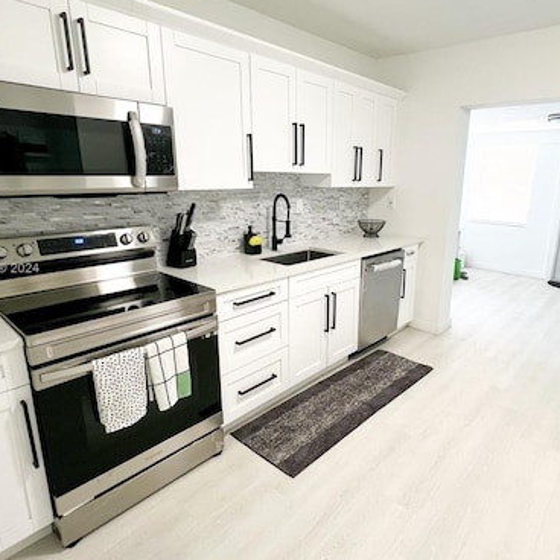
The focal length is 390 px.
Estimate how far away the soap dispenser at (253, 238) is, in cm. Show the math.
Opposite edges: (250, 224), (250, 255)
Actual size: about 21.7 cm
Apparent size = 255 - 224 = 31 px
Distance = focal length * actual size / apparent size = 390 * 21.7 / 31 = 273.0 cm
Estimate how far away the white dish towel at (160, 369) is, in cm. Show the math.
Opposite edges: (159, 339), (164, 410)
Actual size: about 31.6 cm
Apparent size = sqrt((164 - 159)^2 + (410 - 339)^2) = 71 px
Distance = focal length * actual size / apparent size = 390 * 31.6 / 71 = 173.6 cm
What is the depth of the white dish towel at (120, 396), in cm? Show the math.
Opposite edges: (120, 352), (120, 430)
Actual size: about 32.4 cm
Apparent size = 430 - 352 = 78 px
Distance = focal length * actual size / apparent size = 390 * 32.4 / 78 = 162.0 cm
